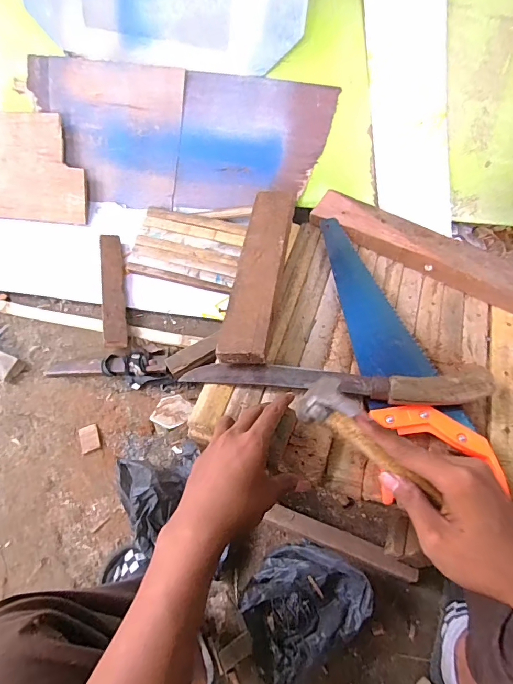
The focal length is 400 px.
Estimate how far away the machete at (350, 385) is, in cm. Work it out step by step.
Edge pixels: (177, 381), (493, 385)
True size ≈ 37.1 cm
Size in pixels = sqrt((493 - 177)^2 + (385 - 381)^2) = 316 px
Distance = focal length * true size / size in pixels = 400 * 37.1 / 316 = 47.0 cm
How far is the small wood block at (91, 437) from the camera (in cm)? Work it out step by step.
Edge pixels: (87, 425), (92, 452)
True size ≈ 6.0 cm
Size in pixels = sqrt((92 - 87)^2 + (452 - 425)^2) = 27 px
Distance = focal length * true size / size in pixels = 400 * 6.0 / 27 = 88.9 cm
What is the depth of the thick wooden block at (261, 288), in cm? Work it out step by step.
Edge pixels: (273, 191), (238, 364)
True size ≈ 25.1 cm
Size in pixels = sqrt((273 - 238)^2 + (364 - 191)^2) = 177 px
Distance = focal length * true size / size in pixels = 400 * 25.1 / 177 = 56.7 cm
